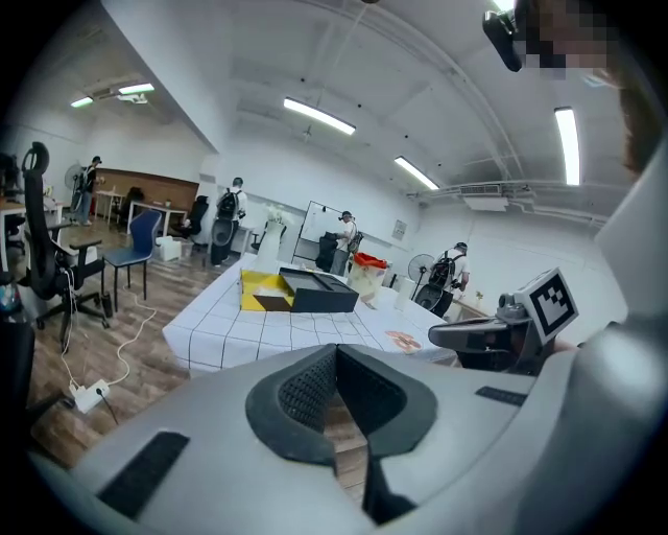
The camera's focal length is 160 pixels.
closest between pixel (289, 206) and the container located at (319, 293) ... the container located at (319, 293)
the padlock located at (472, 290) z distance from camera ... not in the image
